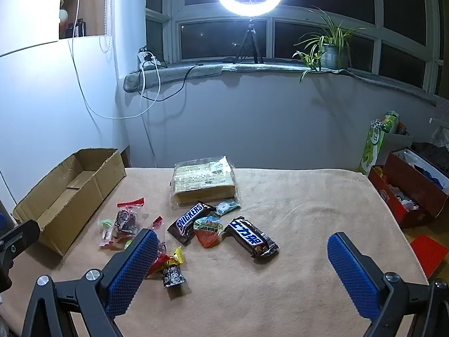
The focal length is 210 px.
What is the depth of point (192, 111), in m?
0.78
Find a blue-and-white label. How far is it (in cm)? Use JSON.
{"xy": [240, 228], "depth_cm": 27.6}
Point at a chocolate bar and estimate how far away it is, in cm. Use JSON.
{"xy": [255, 240], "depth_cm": 26.0}
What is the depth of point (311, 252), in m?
0.26
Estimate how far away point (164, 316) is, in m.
0.18
